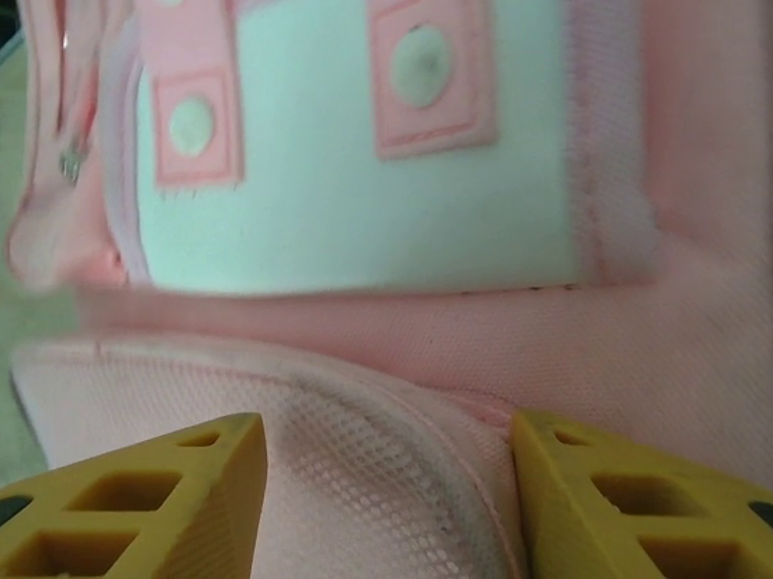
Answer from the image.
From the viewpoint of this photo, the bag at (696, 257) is 8.9 centimeters away.
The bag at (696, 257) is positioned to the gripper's right.
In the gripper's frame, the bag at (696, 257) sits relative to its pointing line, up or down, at 3.0 centimeters up.
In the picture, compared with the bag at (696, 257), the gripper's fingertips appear lower.
